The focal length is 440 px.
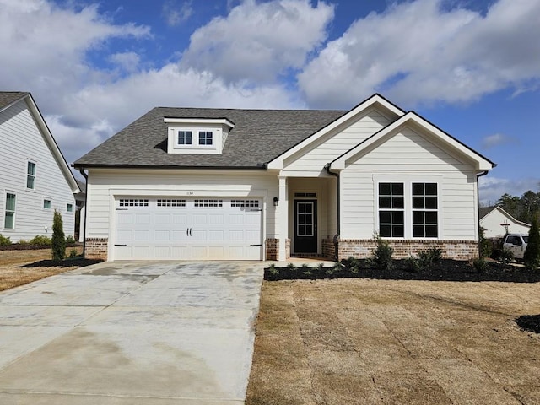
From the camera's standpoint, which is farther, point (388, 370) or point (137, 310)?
point (137, 310)

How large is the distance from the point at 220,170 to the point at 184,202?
174 centimetres

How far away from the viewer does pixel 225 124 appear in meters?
16.8

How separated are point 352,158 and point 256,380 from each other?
10.9 m

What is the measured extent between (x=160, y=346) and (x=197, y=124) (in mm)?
11809

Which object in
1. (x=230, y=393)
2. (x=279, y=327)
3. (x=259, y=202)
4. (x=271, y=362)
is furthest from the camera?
(x=259, y=202)

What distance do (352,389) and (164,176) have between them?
12255mm

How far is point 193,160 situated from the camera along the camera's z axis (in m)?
15.6

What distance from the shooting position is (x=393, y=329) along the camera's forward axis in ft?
21.5

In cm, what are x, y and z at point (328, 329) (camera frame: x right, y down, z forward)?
(88, 189, 652)

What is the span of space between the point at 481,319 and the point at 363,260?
21.7 ft

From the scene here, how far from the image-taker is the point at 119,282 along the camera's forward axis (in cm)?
1035

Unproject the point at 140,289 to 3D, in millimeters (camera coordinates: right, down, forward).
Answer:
(-2797, 1886, 9430)

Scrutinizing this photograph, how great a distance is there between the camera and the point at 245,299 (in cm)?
855

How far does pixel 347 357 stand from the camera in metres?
5.31

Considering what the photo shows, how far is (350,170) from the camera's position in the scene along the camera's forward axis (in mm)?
14453

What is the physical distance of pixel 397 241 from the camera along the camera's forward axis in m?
14.1

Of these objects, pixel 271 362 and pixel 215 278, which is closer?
pixel 271 362

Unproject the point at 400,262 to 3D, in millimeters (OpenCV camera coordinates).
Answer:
(3921, 1814, 13133)

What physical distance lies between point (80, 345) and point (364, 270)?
8.13 meters

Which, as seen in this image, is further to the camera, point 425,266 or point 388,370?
point 425,266

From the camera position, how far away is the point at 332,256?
1527cm

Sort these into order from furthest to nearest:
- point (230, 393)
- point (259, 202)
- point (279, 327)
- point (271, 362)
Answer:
point (259, 202), point (279, 327), point (271, 362), point (230, 393)
